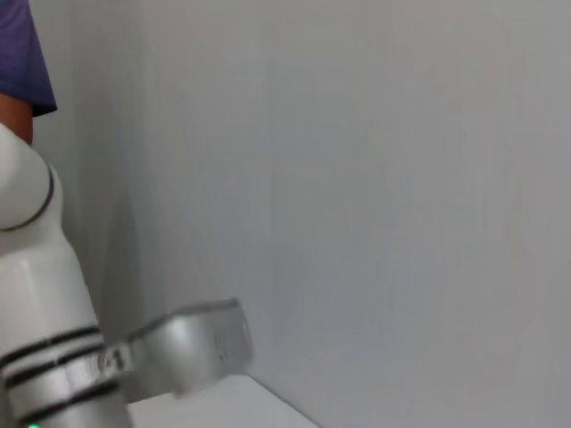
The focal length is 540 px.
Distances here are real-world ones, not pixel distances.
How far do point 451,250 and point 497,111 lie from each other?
134 millimetres

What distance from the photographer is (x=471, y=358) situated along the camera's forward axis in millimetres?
508

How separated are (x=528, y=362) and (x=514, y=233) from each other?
11.1cm

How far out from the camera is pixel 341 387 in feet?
2.173

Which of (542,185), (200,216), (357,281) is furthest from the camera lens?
(200,216)

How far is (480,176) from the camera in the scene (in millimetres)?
484

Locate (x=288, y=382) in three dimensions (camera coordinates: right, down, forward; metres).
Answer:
(-0.004, 0.232, 0.754)

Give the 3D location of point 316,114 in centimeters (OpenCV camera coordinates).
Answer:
(3.0, -12.2, 65.5)

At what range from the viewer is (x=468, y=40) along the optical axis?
0.482 m

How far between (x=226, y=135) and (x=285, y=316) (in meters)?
0.288

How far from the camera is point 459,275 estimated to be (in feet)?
1.675

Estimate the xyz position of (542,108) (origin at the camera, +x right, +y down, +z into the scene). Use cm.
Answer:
(20.0, -8.6, 43.6)

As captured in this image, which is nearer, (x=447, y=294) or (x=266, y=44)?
(x=447, y=294)

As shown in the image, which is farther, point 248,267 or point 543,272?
point 248,267

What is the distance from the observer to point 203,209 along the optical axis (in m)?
0.905

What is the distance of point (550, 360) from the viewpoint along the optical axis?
449 mm

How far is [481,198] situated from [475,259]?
0.056 meters

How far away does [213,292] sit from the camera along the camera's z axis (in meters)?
0.901

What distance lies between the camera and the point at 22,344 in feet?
1.377

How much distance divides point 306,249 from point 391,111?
0.219m

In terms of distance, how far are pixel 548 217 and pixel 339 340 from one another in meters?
0.304

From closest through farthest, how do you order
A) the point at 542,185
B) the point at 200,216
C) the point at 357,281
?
the point at 542,185, the point at 357,281, the point at 200,216

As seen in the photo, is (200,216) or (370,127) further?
(200,216)
